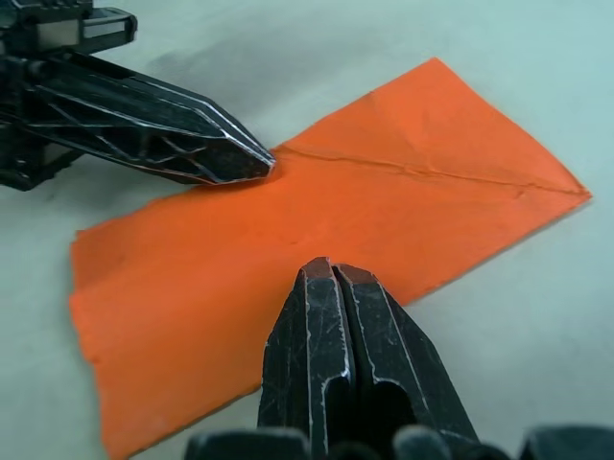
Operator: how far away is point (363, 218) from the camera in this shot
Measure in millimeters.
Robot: Point (363, 218) sits about 115 mm away.
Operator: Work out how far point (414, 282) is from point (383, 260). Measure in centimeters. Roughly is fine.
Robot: They're about 1 cm apart.
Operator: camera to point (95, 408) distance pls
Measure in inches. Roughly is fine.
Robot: 4 in from the camera.
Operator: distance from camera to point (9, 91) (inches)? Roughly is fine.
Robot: It's 4 in away.
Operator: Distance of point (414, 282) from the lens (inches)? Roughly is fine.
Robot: Close to 4 in.
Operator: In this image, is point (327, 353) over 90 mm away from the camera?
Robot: No.
